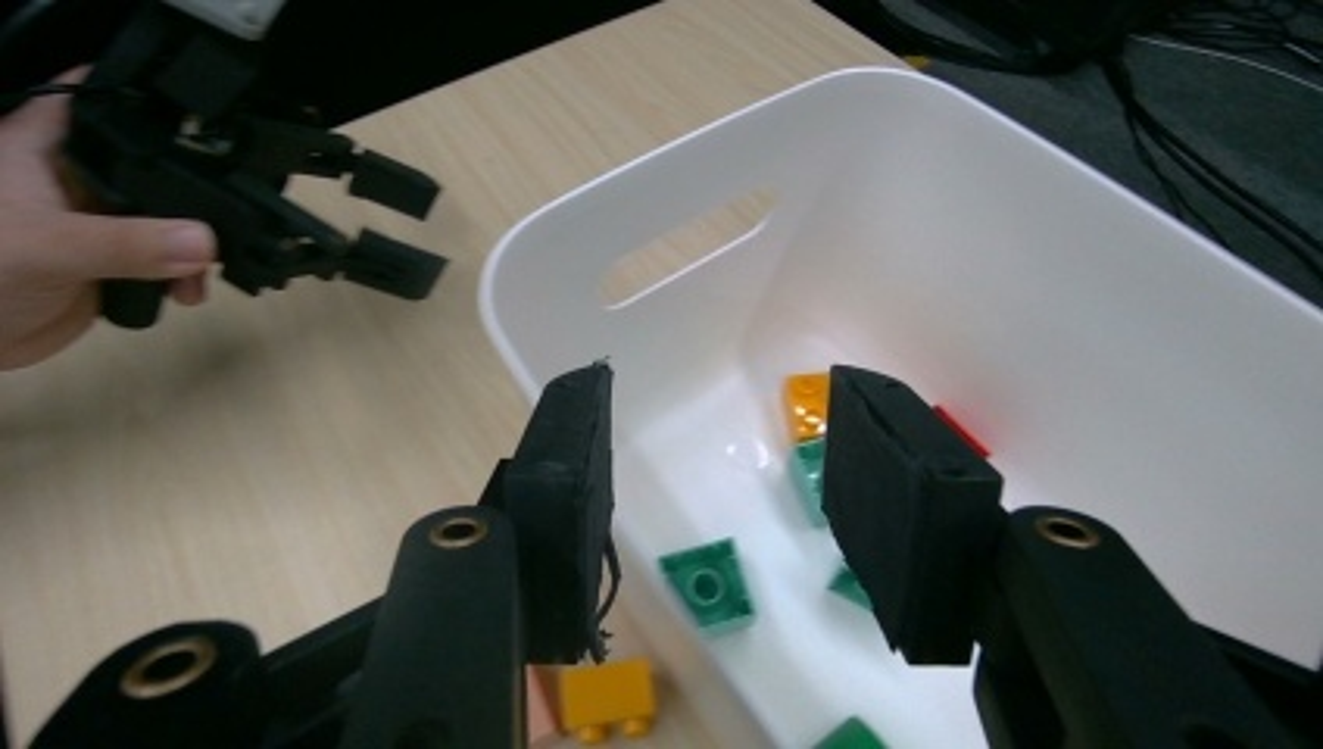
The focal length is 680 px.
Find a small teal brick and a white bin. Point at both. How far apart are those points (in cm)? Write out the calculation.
Small teal brick: at (703, 575), depth ≈ 26.8 cm
White bin: at (950, 263), depth ≈ 26.8 cm
Difference in the image plane ≈ 15.8 cm
Depth difference = 26.8 - 26.8 = 0.0 cm
Straight-line distance = sqrt(difference in the image plane^2 + depth difference^2) = sqrt(15.8^2 + 0.0^2) = 15.8 cm
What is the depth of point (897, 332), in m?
0.310
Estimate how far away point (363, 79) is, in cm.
58.4
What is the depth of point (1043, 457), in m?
0.277
